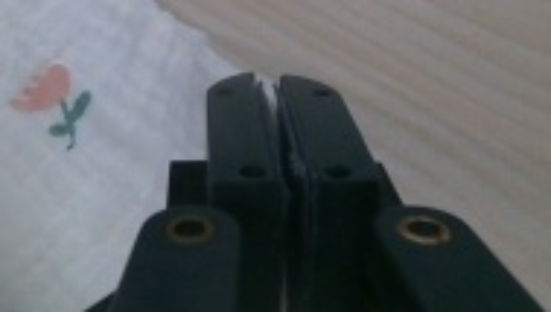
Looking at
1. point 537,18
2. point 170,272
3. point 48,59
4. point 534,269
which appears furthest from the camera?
point 48,59

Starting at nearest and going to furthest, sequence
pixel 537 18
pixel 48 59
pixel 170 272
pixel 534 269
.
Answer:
1. pixel 170 272
2. pixel 534 269
3. pixel 537 18
4. pixel 48 59

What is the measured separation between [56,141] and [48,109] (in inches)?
0.47

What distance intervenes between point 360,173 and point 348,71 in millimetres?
79

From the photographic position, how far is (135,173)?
5.98 inches

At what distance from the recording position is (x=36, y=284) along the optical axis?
0.465ft

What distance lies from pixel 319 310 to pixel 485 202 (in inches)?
2.56

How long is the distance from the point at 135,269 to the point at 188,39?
0.12 metres

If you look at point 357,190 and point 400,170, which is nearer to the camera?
point 357,190

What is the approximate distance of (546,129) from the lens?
140mm

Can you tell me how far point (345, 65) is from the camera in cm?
15.7

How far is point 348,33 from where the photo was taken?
162 mm

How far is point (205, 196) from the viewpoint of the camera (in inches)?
3.35

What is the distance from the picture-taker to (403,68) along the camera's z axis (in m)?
0.15

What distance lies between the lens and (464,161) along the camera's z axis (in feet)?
0.46

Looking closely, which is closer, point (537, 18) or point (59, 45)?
point (537, 18)

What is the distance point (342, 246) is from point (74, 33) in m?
0.13

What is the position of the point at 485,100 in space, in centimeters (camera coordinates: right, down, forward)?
(4.6, -1.3, 14.6)

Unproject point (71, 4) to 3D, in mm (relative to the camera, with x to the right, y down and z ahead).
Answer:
(-63, -46, 186)

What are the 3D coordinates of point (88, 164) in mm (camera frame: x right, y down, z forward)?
(-47, 2, 156)

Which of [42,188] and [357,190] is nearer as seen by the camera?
[357,190]

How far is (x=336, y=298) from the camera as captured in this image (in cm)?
8.1
